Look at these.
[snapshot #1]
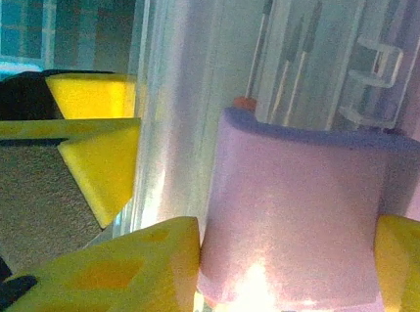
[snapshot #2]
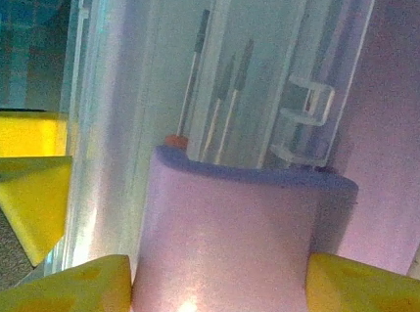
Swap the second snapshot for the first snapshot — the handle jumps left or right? right
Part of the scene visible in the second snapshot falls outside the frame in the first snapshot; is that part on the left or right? right
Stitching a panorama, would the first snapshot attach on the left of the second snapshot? yes
